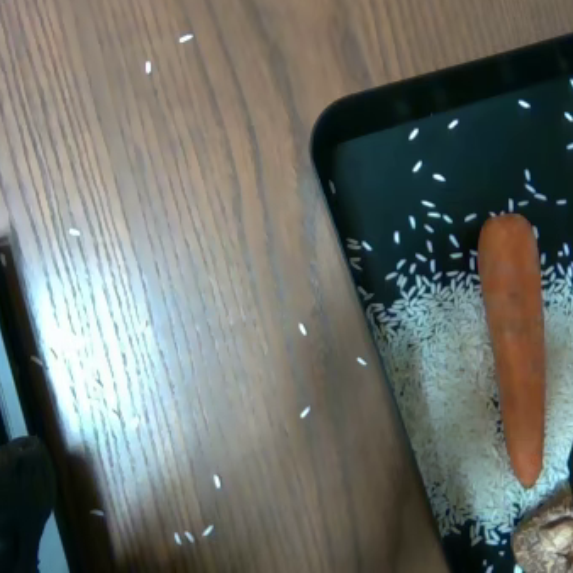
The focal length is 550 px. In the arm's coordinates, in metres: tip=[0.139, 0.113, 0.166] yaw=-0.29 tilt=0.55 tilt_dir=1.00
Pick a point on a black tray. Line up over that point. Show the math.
Black tray: pixel (480, 124)
Spot straight below the gripper: (251, 361)
Offset right in the image ≈ 0.118 m
Offset up in the image ≈ 0.123 m
Image right, in the arm's axes = (cos(yaw), sin(yaw)) = (cos(-0.29), sin(-0.29)) = (0.958, -0.286)
Image up, in the arm's axes = (-sin(yaw), cos(yaw)) = (0.286, 0.958)
Move = offset right × image right + offset up × image up = 0.118 × (0.958, -0.286) + 0.123 × (0.286, 0.958) = (0.148, 0.084) m
New position = tip + move = (0.139, 0.113) + (0.148, 0.084) = (0.287, 0.197) m
Distance to move = √(0.148² + 0.084²) = 0.170 m
Lined up before the move (within 0.02 m)? 0.170 ≥ 0.02, so no
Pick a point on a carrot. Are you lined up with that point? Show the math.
Carrot: pixel (511, 336)
Spot straight below the gripper: (251, 361)
Offset right in the image ≈ 0.120 m
Offset up in the image ≈ 0.014 m
Image right, in the arm's axes = (cos(yaw), sin(yaw)) = (cos(-0.29), sin(-0.29)) = (0.958, -0.286)
Image up, in the arm's axes = (-sin(yaw), cos(yaw)) = (0.286, 0.958)
Move = offset right × image right + offset up × image up = 0.120 × (0.958, -0.286) + 0.014 × (0.286, 0.958) = (0.119, -0.021) m
New position = tip + move = (0.139, 0.113) + (0.119, -0.021) = (0.258, 0.092) m
Distance to move = √(0.119² + (-0.021)²) = 0.121 m
Lined up (within 0.02 m)? 0.121 ≥ 0.02, so no
